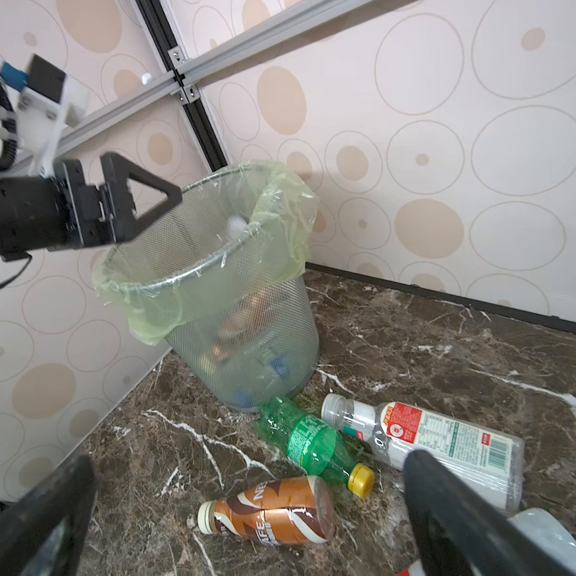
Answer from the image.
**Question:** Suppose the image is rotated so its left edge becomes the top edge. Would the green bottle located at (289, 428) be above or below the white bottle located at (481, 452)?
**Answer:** above

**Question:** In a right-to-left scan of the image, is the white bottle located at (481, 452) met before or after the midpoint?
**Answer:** before

